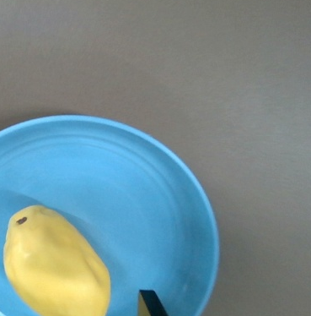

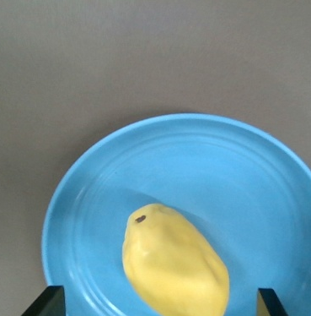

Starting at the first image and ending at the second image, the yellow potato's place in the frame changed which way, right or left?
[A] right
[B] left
[A] right

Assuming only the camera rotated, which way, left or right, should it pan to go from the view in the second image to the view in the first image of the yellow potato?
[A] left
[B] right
[B] right

